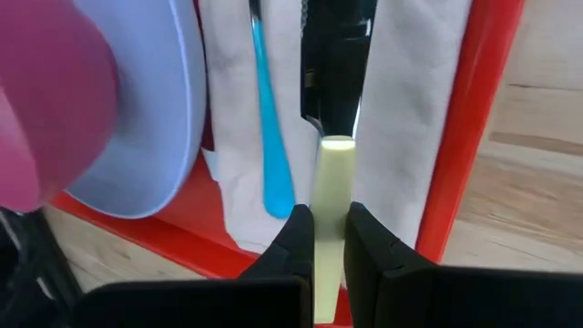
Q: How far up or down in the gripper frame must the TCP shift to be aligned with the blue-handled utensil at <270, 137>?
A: up by 0.5 inches
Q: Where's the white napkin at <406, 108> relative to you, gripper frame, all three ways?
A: right by 1.3 inches, up by 1.4 inches and forward by 0.9 inches
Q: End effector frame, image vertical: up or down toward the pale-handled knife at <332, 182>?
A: up
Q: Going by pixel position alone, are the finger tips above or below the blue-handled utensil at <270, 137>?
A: below
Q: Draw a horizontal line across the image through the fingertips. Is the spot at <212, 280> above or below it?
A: below
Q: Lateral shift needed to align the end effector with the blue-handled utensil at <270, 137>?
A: left by 1.0 inches
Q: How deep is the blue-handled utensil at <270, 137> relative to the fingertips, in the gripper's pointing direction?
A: about 2.4 inches
